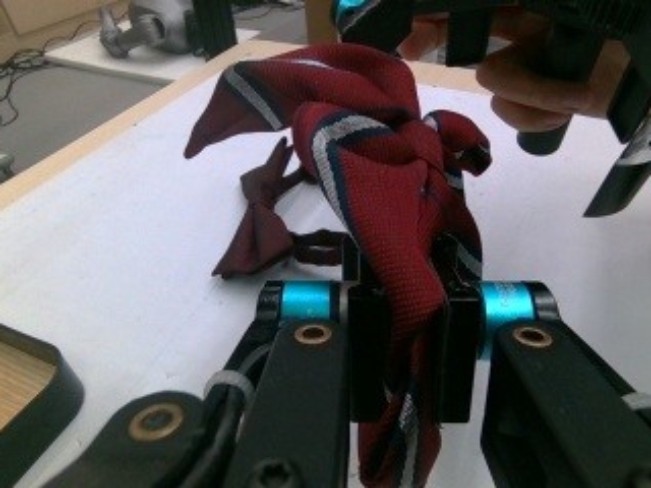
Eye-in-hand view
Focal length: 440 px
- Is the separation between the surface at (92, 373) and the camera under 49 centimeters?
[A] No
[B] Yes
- [B] Yes
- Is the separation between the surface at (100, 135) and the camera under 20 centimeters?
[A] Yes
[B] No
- [B] No
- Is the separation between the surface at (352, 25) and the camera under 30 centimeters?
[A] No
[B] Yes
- [B] Yes
